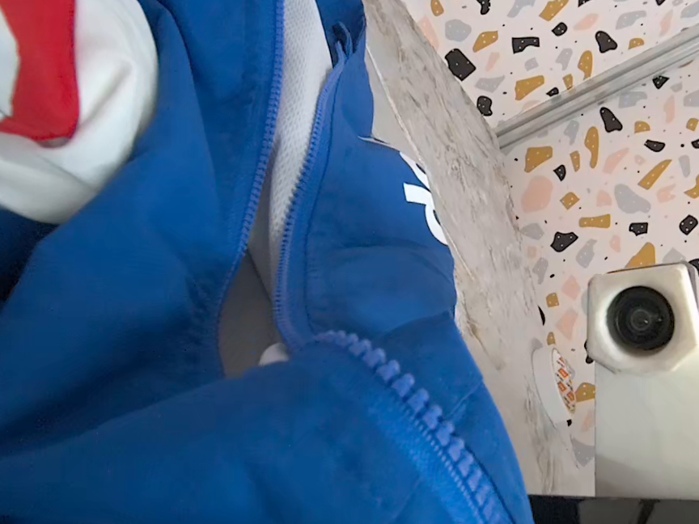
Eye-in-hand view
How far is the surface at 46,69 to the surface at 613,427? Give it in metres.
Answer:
Best guess: 0.182 metres.
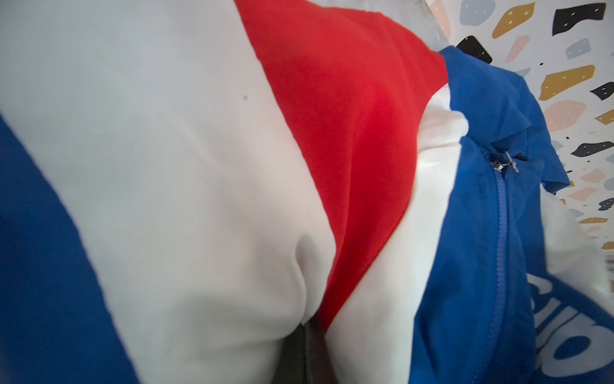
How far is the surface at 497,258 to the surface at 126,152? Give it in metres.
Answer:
Best guess: 0.189 metres.
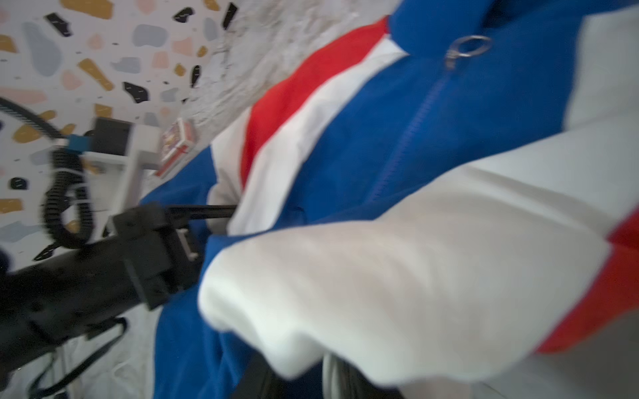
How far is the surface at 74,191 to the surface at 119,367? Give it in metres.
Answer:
Best guess: 0.258 metres.
